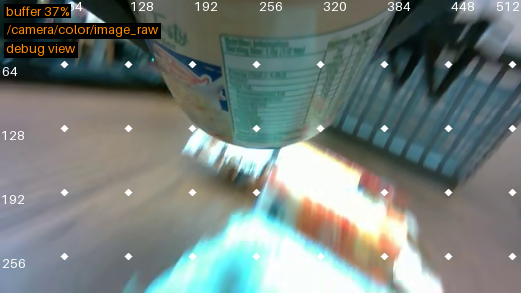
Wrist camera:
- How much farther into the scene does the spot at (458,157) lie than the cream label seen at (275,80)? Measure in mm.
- 467 mm
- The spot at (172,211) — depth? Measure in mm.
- 164 mm
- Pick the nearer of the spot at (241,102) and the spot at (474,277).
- The spot at (241,102)
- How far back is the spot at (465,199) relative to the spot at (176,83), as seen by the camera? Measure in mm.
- 529 mm
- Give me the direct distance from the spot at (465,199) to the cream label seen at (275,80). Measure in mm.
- 725 mm
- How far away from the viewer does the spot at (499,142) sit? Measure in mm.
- 512 mm
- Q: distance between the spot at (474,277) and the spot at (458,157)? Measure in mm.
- 369 mm
